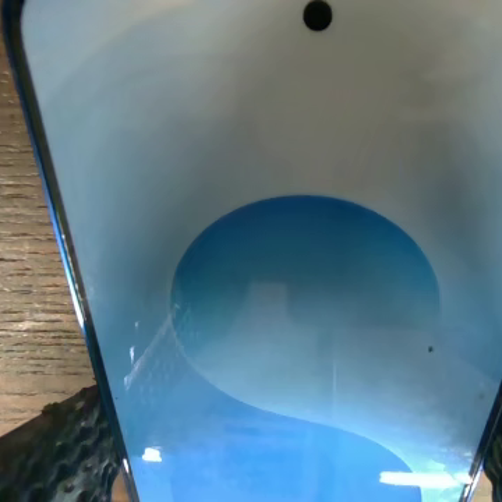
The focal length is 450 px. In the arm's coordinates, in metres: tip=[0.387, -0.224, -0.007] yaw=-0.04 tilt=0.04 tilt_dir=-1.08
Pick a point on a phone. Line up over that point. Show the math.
Phone: at (310, 209)
Going straight down, the gripper lands at: (305, 411)
Offset right in the picture ≈ 0.000 m
Offset up in the picture ≈ 0.049 m
Picture right, in the arm's axes = (cos(yaw), sin(yaw)) = (cos(-0.04), sin(-0.04)) = (0.999, -0.040)
Picture up, in the arm's axes = (-sin(yaw), cos(yaw)) = (0.040, 0.999)
Move = offset right × picture right + offset up × picture up = 0.000 × (0.999, -0.040) + 0.049 × (0.040, 0.999) = (0.002, 0.049) m
New position = tip + move = (0.387, -0.224) + (0.002, 0.049) = (0.389, -0.175) m
Distance to move = √(0.002² + 0.049²) = 0.049 m
Lined up already (within 0.02 m)? 0.049 ≥ 0.02, so no
